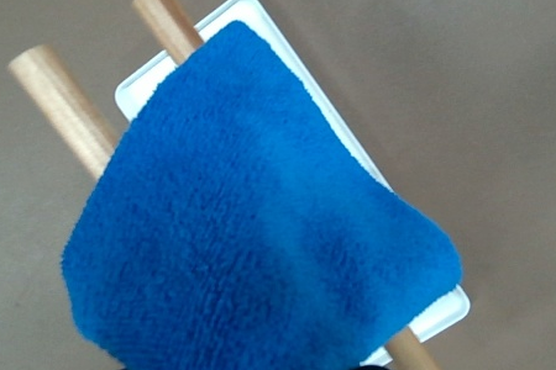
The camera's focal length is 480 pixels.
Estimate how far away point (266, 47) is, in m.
0.146
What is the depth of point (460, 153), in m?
0.290
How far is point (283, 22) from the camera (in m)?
0.284
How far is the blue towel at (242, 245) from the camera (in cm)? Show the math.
Physical size ≈ 7.3 cm
Edge pixels: (120, 360), (345, 150)
Apparent size = sqrt((345 - 120)^2 + (360 - 150)^2) = 308 px
Depth = focal length * physical size / apparent size = 480 * 7.3 / 308 = 11.4 cm
